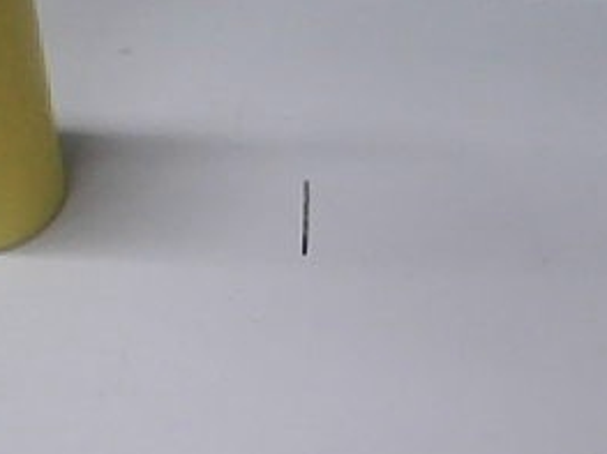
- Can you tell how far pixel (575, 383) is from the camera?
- 41.1 cm
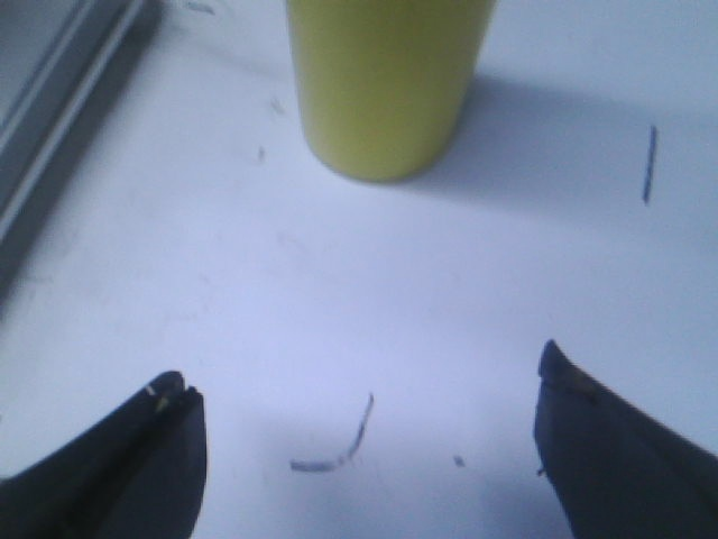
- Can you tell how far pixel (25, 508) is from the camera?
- 6.8 cm
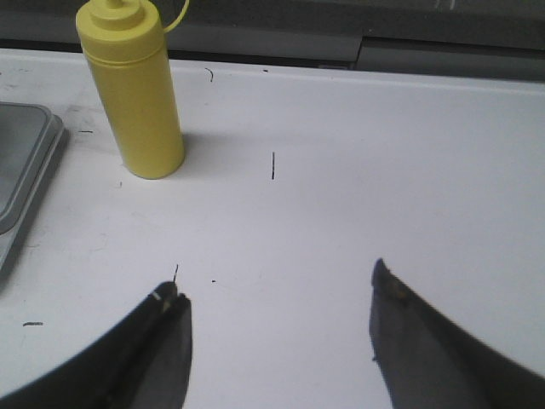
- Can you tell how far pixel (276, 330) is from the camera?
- 34.9 cm
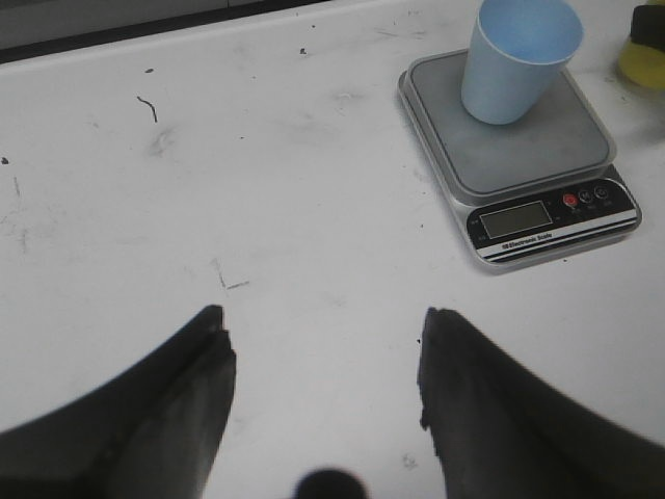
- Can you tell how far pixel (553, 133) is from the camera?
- 42.3 cm
